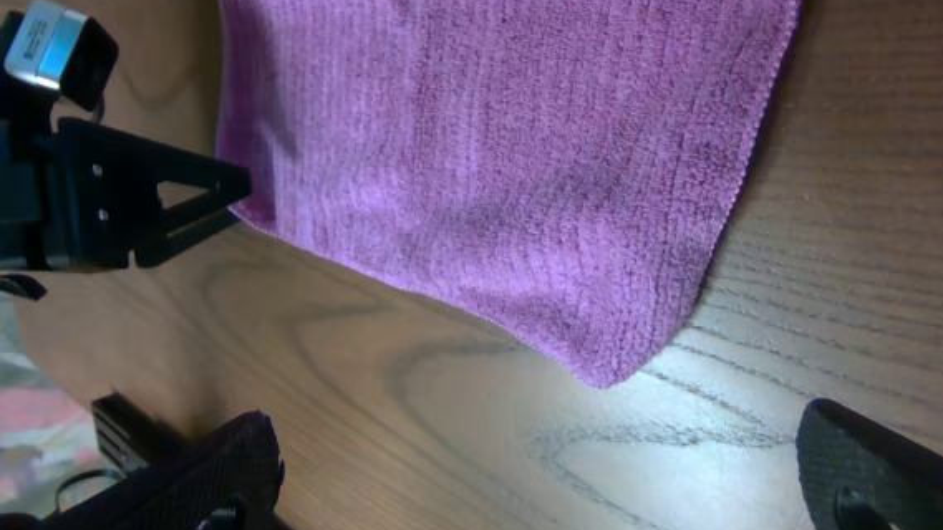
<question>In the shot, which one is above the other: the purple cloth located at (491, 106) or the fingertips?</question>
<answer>The purple cloth located at (491, 106).</answer>
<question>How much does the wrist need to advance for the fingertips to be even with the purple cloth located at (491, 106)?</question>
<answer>14.9 cm.</answer>
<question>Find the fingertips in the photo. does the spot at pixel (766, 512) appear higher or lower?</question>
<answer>Lower.</answer>
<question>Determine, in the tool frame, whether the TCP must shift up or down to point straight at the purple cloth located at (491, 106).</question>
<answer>Up.</answer>
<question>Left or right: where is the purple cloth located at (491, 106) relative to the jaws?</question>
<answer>Left.</answer>
